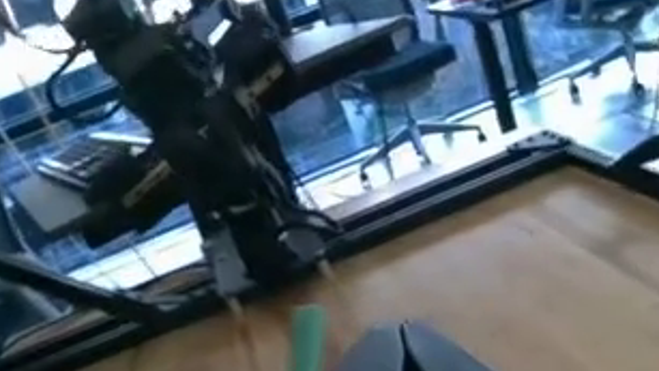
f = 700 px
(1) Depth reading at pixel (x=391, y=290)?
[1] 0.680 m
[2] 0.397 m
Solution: 1
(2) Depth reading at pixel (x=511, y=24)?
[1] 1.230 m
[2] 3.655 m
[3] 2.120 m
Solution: 2
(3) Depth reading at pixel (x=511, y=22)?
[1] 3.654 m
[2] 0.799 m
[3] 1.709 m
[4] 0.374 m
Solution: 1
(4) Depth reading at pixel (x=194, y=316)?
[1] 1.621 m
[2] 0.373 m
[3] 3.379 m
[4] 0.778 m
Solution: 4
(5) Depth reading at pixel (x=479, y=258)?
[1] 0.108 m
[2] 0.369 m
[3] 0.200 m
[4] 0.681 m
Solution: 4
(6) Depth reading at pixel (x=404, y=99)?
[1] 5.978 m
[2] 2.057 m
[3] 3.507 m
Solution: 3
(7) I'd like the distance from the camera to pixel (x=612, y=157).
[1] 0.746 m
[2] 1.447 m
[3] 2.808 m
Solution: 1
